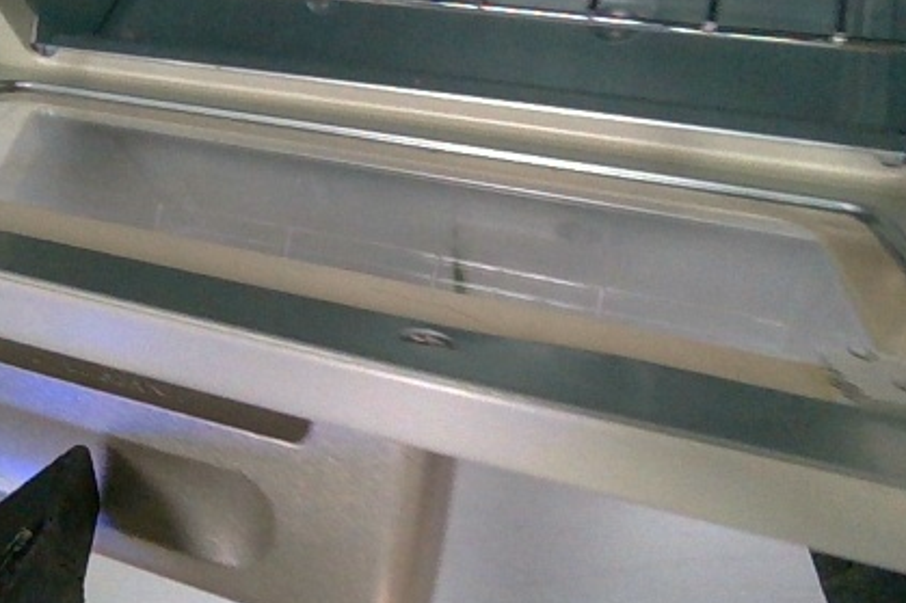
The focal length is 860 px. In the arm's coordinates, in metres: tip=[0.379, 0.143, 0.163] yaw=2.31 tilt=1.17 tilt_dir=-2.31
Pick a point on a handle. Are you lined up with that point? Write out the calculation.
Handle: at (212, 485)
Where the gripper would land if lowered straight down: (429, 469)
Offset right in the image ≈ -0.024 m
Offset up in the image ≈ -0.003 m
Image right, in the arm's axes = (cos(yaw), sin(yaw)) = (cos(2.31), sin(2.31)) = (-0.674, 0.739)
Image up, in the arm's axes = (-sin(yaw), cos(yaw)) = (-0.739, -0.674)
Move = offset right × image right + offset up × image up = -0.024 × (-0.674, 0.739) + (-0.003) × (-0.739, -0.674) = (0.018, -0.016) m
New position = tip + move = (0.379, 0.143) + (0.018, -0.016) = (0.397, 0.127) m
Length of the move = √(0.018² + (-0.016)²) = 0.024 m
Lined up (within 0.02 m)? 0.024 ≥ 0.02, so no
